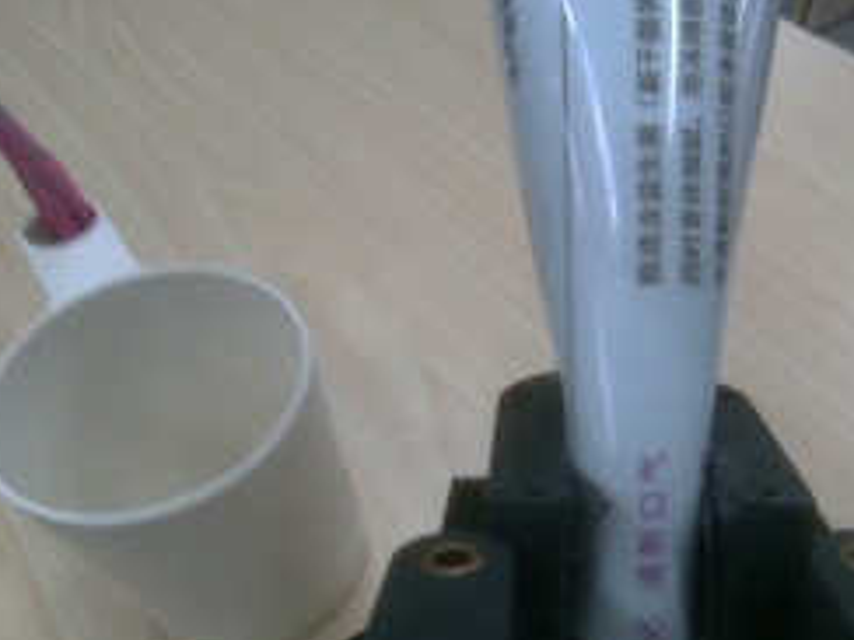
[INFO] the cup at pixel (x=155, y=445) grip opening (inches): 3.0
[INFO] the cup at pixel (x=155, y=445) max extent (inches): 4.5
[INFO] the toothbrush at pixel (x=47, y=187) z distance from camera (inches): 8.0
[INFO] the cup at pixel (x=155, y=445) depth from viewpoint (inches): 9.1
